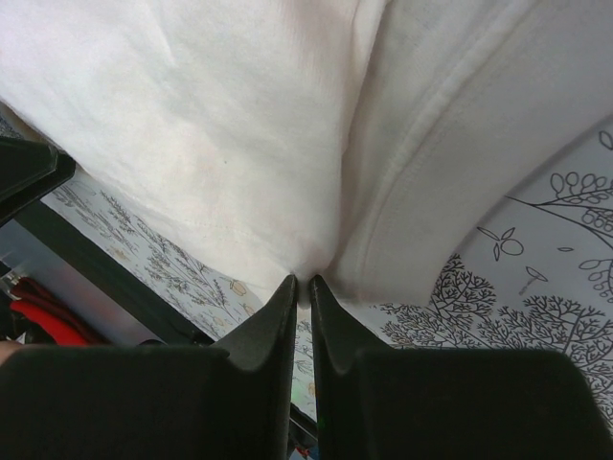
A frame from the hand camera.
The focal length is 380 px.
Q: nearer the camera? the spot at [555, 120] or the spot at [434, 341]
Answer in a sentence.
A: The nearer to the camera, of the spot at [555, 120] and the spot at [434, 341], is the spot at [555, 120].
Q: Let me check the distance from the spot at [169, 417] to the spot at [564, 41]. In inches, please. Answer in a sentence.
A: Measured in 3D, the distance from the spot at [169, 417] to the spot at [564, 41] is 3 inches.
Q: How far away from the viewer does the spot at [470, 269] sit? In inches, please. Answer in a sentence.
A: The camera is separated from the spot at [470, 269] by 5 inches.
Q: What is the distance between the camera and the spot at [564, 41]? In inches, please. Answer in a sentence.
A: Relative to the camera, the spot at [564, 41] sits at a depth of 3 inches.
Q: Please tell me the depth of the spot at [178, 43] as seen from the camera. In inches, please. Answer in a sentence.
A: From the lens, the spot at [178, 43] is about 4 inches away.
